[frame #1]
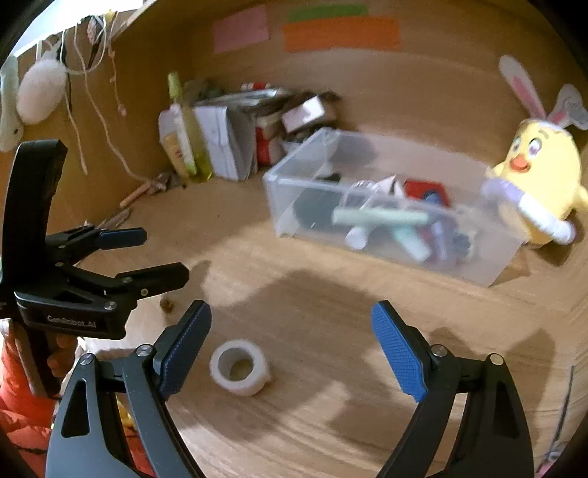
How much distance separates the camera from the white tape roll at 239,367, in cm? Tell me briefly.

It's 15.4 cm away.

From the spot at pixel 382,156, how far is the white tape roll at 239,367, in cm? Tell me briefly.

Just about 30.6 cm.

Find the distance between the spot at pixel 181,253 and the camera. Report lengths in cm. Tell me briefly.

The camera is 25.8 cm from the spot at pixel 181,253.

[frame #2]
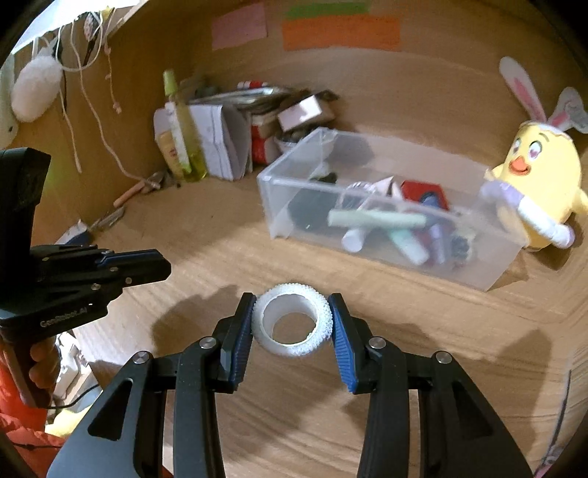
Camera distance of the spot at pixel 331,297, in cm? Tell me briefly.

Close to 11.1 cm.

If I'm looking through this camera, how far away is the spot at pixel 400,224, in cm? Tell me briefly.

The spot at pixel 400,224 sits about 17.1 cm away.

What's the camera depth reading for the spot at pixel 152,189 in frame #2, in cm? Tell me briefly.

Around 39.2 cm.

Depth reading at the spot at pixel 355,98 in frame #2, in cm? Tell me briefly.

Estimated at 31.9 cm.

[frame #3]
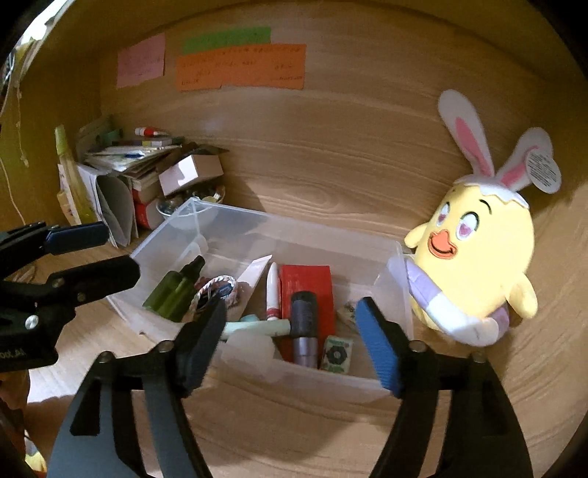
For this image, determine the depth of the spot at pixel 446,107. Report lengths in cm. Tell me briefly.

I'd say 17.9 cm.

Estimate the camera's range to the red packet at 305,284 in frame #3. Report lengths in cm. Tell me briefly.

24.0 cm or so.

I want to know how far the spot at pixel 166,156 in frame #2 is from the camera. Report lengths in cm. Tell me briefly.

That's 36.8 cm.

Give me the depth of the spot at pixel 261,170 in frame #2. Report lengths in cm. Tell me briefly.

That's 38.3 cm.

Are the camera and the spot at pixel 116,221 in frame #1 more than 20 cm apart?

Yes.

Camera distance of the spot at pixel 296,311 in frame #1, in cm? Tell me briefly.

Approximately 18.7 cm.

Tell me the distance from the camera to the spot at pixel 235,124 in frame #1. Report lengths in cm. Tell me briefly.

30.8 cm or so.

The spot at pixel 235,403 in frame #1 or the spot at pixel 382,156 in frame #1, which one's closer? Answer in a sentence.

The spot at pixel 235,403 in frame #1 is closer to the camera.

